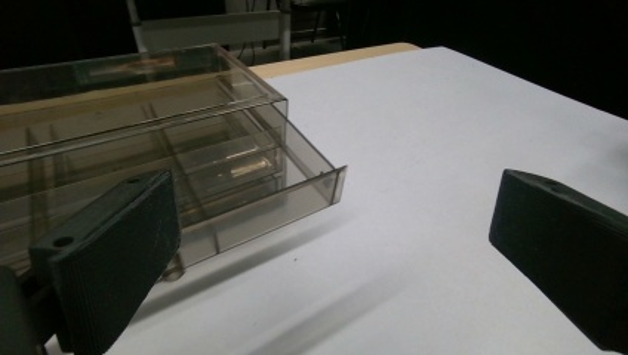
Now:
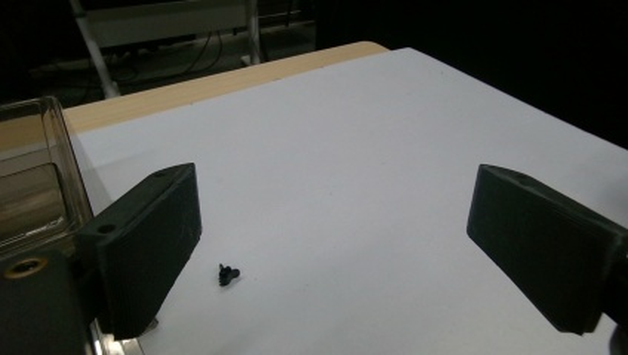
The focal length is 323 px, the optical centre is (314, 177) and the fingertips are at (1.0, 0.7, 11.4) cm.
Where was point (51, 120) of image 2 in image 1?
[223, 58]
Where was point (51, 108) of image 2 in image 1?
[221, 50]
